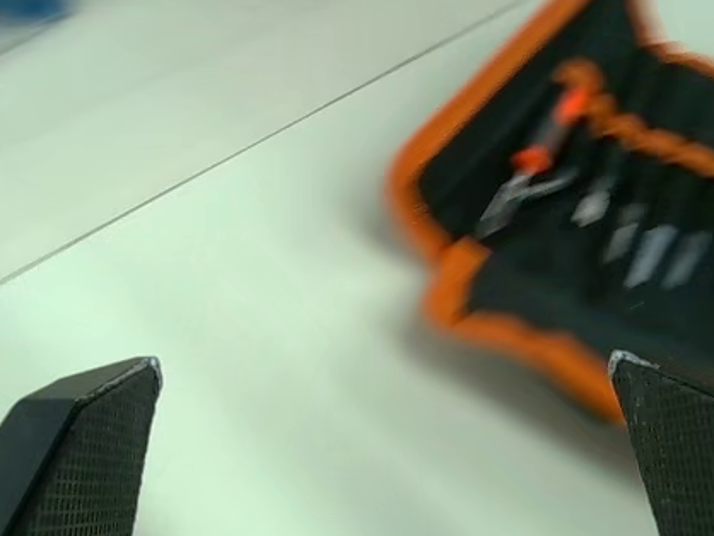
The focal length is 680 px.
3D distance between point [655, 318] and point [694, 140]: 8.3cm
point [99, 533] or point [641, 219] farther away: Point [641, 219]
excess range of point [390, 86] relative to point [84, 407]: 20.2cm
